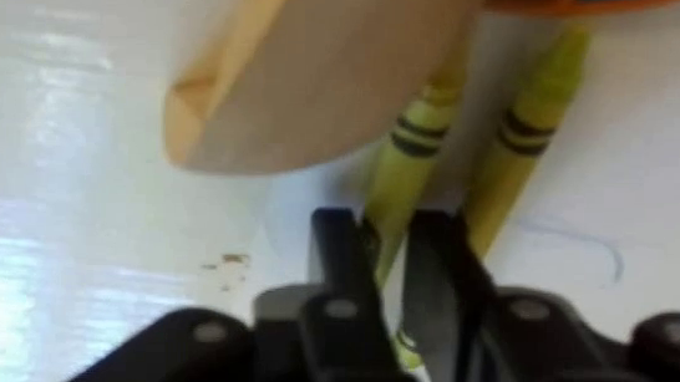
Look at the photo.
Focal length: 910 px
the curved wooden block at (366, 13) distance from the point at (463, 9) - 1.2 centimetres
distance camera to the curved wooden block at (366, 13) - 10.7 centimetres
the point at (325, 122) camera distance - 12.0 centimetres
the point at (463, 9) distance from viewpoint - 11.0 centimetres
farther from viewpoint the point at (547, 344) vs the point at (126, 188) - the point at (126, 188)
